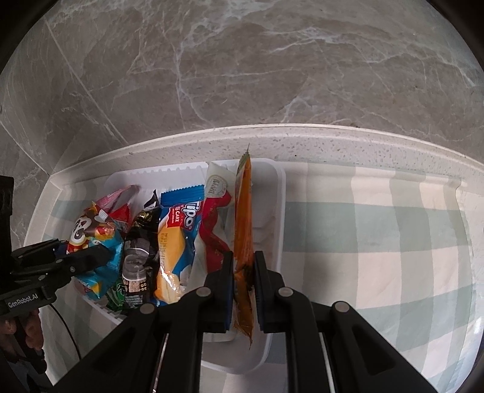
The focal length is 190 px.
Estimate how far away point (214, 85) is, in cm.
13.5
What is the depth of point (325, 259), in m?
0.15
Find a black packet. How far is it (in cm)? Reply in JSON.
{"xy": [141, 242], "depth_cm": 16.7}
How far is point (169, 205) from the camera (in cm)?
17.8
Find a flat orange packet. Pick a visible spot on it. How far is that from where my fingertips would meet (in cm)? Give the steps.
Where the fingertips would meet: at (244, 259), depth: about 12.9 cm
Flat orange packet: at (243, 218), depth: about 10.2 cm
Ahead = object depth - fingertip depth = 10.2 - 12.9 = -2.7 cm
Right of the fingertips: about -0.1 cm
Down from the fingertips: about -3.1 cm
Distance = sqrt(ahead^2 + right^2 + down^2) = sqrt((-2.7)^2 + (-0.1)^2 + (-3.1)^2) = 4.1 cm
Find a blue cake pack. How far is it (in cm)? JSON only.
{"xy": [177, 236], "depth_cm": 15.4}
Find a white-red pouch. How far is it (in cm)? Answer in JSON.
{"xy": [215, 218], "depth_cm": 15.2}
